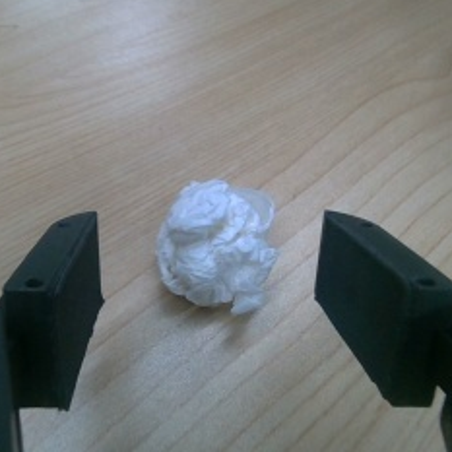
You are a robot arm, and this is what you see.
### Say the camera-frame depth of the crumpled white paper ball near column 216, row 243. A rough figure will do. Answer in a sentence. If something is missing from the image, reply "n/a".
Measured from the camera, the crumpled white paper ball near column 216, row 243 is 5 in away.

